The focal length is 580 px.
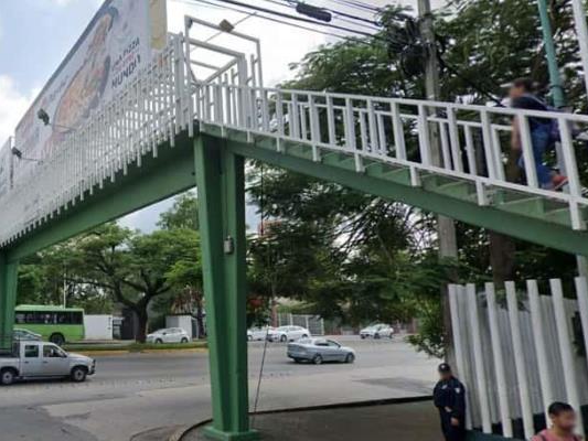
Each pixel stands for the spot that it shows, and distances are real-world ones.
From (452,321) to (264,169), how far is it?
6283 mm

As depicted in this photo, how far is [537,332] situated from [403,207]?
5.70 metres

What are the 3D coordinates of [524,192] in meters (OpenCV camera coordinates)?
(2.06, -0.25, 5.52)

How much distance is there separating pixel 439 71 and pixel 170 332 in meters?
33.8

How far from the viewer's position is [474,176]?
18.2 feet

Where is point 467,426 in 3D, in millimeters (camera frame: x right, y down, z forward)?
(2108, 2531, 7451)

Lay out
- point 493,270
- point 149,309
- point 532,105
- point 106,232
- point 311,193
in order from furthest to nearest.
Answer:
point 149,309
point 106,232
point 311,193
point 493,270
point 532,105

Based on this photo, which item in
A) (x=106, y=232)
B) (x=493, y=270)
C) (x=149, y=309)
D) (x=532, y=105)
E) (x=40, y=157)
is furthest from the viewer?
(x=149, y=309)

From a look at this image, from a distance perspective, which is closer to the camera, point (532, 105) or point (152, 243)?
point (532, 105)

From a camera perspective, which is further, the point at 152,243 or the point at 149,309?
the point at 149,309

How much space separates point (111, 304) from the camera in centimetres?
4938

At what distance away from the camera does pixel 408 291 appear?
791 cm

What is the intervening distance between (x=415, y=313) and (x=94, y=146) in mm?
7372

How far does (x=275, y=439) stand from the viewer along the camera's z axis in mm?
9131

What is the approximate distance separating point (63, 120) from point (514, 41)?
12025 millimetres

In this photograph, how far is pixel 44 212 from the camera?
1487cm

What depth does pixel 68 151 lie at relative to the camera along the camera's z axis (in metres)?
13.4

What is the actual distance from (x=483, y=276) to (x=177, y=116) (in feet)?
18.7

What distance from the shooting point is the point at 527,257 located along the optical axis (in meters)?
9.91

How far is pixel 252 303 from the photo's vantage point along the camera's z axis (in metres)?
12.7

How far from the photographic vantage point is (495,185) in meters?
5.39

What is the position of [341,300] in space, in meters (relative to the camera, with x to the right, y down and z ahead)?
(0.85, 1.46, 10.82)
